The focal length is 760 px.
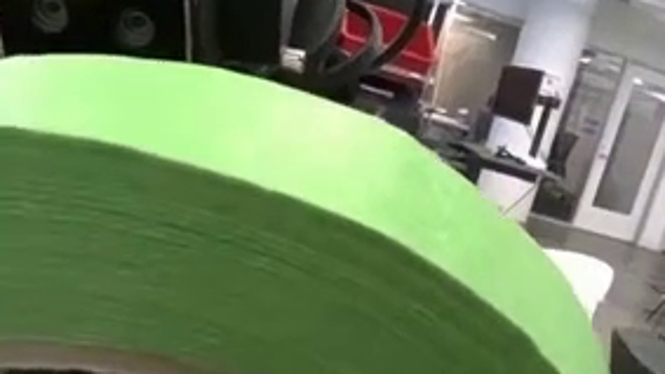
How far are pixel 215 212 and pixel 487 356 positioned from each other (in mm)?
26

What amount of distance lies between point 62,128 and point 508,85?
427.8 cm

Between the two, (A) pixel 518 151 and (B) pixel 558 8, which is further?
(B) pixel 558 8

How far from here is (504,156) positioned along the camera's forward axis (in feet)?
13.157

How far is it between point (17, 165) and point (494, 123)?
426.4 centimetres

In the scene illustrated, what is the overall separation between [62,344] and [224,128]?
0.024 metres

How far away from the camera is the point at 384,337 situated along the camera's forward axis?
6.6cm

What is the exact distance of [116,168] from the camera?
0.209ft

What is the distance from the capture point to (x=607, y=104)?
510.3 centimetres

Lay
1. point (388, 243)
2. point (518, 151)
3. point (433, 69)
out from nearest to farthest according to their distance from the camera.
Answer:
1. point (388, 243)
2. point (518, 151)
3. point (433, 69)

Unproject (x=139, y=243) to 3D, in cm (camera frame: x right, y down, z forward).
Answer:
(-1.6, 0.5, 6.5)

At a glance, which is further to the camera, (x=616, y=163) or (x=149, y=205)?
(x=616, y=163)

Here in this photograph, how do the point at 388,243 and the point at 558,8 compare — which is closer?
the point at 388,243

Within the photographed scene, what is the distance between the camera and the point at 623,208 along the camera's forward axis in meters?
5.206

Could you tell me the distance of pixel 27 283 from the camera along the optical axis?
6.7 cm

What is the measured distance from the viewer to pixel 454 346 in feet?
0.215

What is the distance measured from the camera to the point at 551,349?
67 millimetres

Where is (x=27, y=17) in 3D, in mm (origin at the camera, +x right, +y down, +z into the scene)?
(-65, -36, 175)

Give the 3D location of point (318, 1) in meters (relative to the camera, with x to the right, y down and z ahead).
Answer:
(-0.003, -0.056, 0.235)

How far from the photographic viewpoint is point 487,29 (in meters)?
4.865

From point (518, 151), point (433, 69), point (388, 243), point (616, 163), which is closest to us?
point (388, 243)

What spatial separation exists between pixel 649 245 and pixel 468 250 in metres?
5.795

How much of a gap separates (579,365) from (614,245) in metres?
5.546
